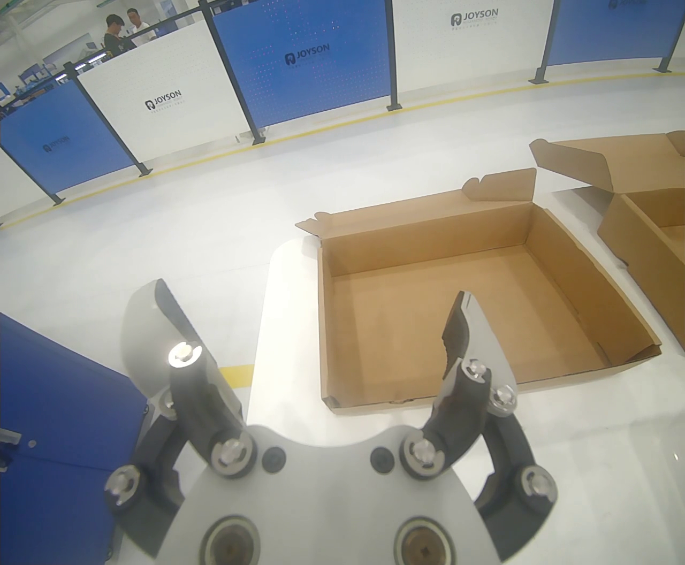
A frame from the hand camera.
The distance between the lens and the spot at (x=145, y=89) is 2.36 meters.
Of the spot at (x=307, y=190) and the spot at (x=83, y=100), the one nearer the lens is the spot at (x=307, y=190).
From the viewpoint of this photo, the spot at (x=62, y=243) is 2.37 meters away.
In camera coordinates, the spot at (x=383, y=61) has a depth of 2.31 meters.
